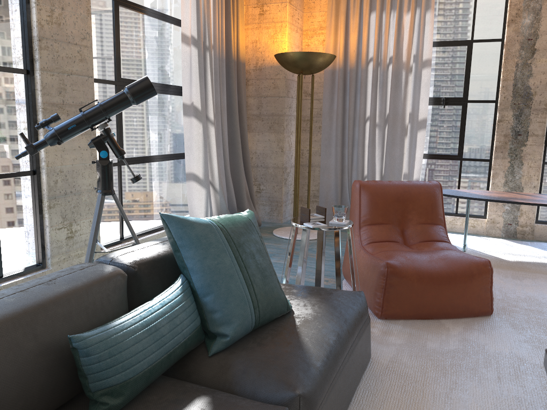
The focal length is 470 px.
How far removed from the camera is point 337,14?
17.5 ft

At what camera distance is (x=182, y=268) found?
1.69m

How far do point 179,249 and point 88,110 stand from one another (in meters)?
1.30

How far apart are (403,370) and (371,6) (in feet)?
13.7

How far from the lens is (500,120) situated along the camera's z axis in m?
4.95

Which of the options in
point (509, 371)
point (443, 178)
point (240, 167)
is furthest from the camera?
point (443, 178)

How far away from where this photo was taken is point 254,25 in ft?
17.5

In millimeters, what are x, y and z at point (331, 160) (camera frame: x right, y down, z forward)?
(684, -515, 5539)

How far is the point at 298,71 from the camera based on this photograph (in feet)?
15.3

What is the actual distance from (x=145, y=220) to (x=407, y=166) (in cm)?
288

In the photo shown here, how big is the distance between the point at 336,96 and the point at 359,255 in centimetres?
274

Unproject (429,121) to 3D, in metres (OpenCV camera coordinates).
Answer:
(1.75, -0.93, 5.31)

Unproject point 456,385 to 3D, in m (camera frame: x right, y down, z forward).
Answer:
(0.83, 0.81, 2.14)

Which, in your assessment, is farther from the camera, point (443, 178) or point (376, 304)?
point (443, 178)

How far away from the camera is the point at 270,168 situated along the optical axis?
217 inches

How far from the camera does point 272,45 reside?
208 inches

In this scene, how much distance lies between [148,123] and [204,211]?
986mm

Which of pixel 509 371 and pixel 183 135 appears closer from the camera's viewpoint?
pixel 509 371

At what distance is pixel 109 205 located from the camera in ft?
12.1

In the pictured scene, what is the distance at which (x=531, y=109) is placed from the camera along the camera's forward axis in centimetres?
483

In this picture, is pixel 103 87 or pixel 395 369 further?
pixel 103 87

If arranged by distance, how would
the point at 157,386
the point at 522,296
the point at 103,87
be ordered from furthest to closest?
1. the point at 103,87
2. the point at 522,296
3. the point at 157,386

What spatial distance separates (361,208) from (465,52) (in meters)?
2.76
